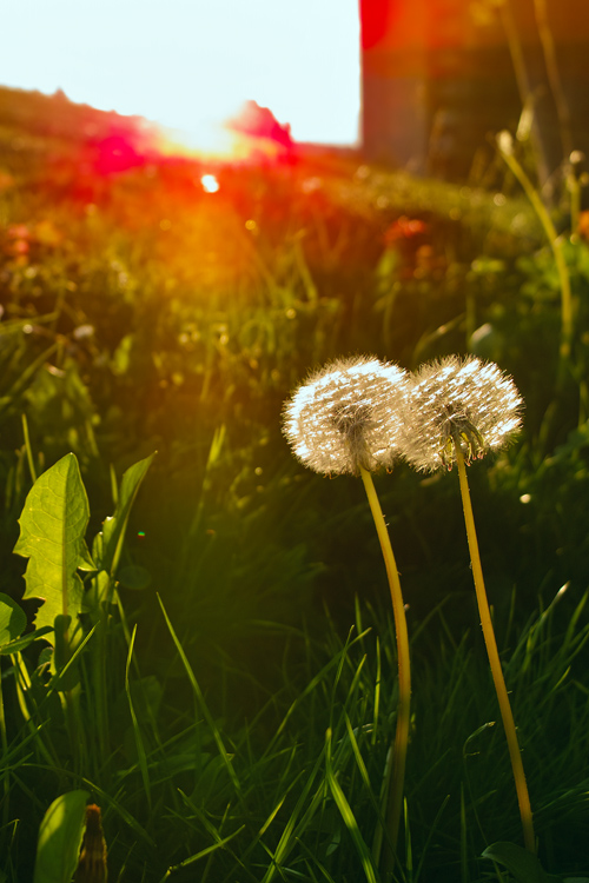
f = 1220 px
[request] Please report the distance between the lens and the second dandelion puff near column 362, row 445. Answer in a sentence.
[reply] The second dandelion puff near column 362, row 445 has a depth from the camera of 0.418 m.
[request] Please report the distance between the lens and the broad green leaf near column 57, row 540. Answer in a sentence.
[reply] The broad green leaf near column 57, row 540 has a depth from the camera of 0.483 m.
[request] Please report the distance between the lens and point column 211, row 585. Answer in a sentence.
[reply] Point column 211, row 585 has a depth from the camera of 0.603 m.
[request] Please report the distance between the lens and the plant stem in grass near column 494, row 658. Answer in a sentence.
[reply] The plant stem in grass near column 494, row 658 has a depth from the camera of 0.414 m.
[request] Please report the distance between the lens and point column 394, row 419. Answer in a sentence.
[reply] Point column 394, row 419 has a depth from the camera of 0.421 m.
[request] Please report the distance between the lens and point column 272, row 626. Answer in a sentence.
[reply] Point column 272, row 626 has a depth from the camera of 0.614 m.
